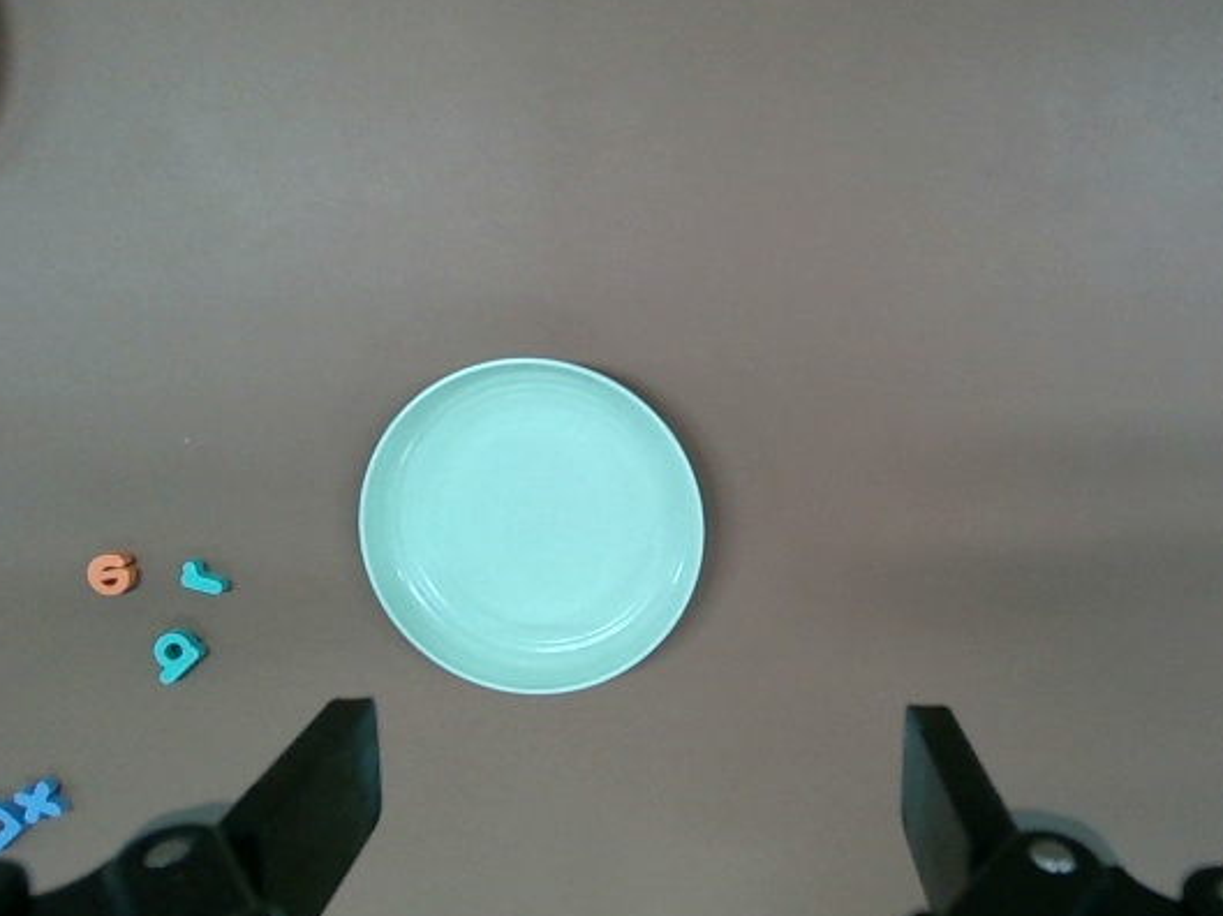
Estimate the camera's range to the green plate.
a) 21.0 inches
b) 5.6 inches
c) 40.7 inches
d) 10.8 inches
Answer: a
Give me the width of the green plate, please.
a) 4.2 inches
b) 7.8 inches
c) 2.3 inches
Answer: b
